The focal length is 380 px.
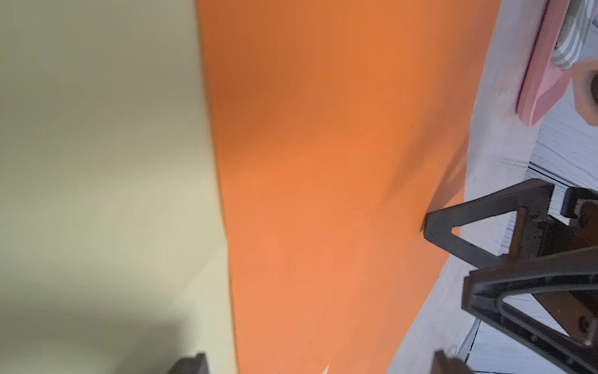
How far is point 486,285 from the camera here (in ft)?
0.523

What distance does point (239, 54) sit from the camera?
0.076 meters

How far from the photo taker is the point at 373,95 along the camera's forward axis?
0.396 ft

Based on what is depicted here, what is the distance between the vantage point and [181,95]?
0.233ft

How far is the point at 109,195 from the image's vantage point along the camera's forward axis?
0.068 meters

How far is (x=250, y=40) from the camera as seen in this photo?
77 millimetres

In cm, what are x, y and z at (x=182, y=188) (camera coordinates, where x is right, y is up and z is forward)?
(-2.4, 0.0, 8.0)

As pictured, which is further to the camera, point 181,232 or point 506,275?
point 506,275

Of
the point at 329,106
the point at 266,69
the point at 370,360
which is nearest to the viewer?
the point at 266,69

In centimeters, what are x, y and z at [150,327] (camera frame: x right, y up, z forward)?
(-3.3, -2.9, 8.9)

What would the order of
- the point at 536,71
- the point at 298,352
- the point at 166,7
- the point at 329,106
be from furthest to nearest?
1. the point at 536,71
2. the point at 298,352
3. the point at 329,106
4. the point at 166,7

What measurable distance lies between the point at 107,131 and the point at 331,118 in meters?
0.062

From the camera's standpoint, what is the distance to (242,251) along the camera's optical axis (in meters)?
0.103

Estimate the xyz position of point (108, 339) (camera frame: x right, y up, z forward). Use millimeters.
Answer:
(-38, -28, 81)

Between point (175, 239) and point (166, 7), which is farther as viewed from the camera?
point (175, 239)

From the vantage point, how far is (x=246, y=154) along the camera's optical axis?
9.0cm

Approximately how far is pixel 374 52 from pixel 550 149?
0.568 meters

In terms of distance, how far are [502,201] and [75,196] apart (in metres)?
0.212

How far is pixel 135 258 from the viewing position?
0.078 metres

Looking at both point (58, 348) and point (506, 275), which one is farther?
point (506, 275)

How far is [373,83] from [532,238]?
0.517 feet

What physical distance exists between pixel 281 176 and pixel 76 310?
0.052 metres

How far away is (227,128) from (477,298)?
5.14 inches
